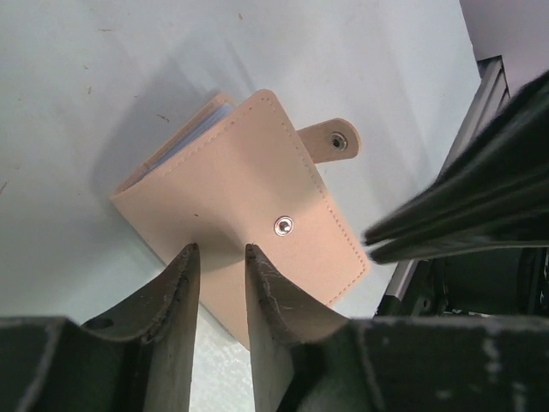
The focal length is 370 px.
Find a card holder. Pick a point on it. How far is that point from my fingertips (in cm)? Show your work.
Where the fingertips would meet: at (221, 251), depth ~ 14.9 cm
Card holder: at (226, 190), depth ~ 14.3 cm
Ahead = object depth - fingertip depth = 14.3 - 14.9 = -0.6 cm
Right of the fingertips ~ 0.2 cm
Down from the fingertips ~ -2.4 cm
Total distance = sqrt(ahead**2 + right**2 + down**2) = sqrt((-0.6)**2 + 0.2**2 + (-2.4)**2) = 2.5 cm
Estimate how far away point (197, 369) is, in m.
0.175
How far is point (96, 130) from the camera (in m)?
0.145
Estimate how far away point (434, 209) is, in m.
0.108
